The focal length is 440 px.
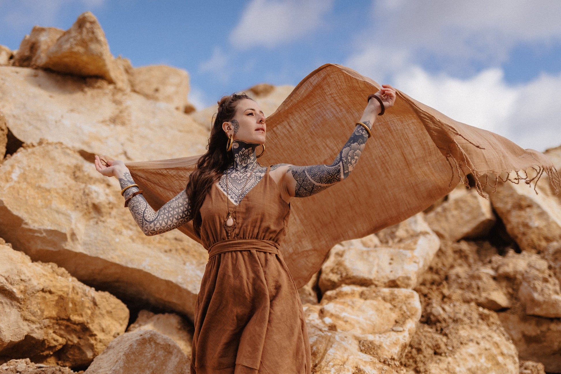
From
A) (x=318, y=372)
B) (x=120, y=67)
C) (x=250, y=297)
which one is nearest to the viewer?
(x=250, y=297)

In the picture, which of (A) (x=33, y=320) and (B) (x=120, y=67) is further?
(B) (x=120, y=67)

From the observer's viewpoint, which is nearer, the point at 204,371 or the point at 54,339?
the point at 204,371

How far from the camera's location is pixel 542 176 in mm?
5949

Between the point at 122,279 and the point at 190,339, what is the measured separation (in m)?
0.84

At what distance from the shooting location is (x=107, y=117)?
5172 mm

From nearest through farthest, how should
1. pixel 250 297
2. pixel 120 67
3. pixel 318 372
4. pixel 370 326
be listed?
pixel 250 297, pixel 318 372, pixel 370 326, pixel 120 67

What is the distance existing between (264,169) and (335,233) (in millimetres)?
1269

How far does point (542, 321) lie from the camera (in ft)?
14.0

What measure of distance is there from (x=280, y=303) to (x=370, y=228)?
148 cm

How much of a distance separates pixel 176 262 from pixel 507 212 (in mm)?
4098

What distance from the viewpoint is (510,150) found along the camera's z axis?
292cm

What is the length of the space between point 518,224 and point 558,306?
1421 mm

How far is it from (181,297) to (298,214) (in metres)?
1.43

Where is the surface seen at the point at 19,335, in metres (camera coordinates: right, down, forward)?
(-1.91, 1.09, 3.20)

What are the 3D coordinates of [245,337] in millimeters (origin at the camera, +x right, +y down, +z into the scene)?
(-177, 761, 2205)

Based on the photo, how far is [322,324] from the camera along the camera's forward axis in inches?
141

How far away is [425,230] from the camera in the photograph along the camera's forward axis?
17.4 feet

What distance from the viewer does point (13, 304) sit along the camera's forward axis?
3236 mm

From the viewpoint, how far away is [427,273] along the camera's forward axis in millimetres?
5012

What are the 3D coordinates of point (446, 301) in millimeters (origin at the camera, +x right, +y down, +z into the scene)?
(1697, 1166, 4453)

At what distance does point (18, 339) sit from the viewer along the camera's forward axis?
3191 mm

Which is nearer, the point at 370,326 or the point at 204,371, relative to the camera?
the point at 204,371
